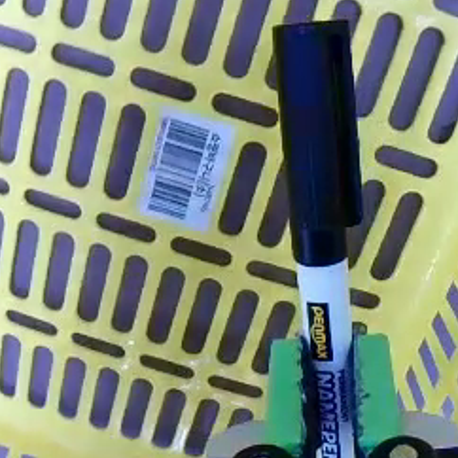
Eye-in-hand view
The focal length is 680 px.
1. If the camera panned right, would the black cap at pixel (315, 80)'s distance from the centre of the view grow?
no
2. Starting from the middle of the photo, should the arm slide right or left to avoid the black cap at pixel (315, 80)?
left
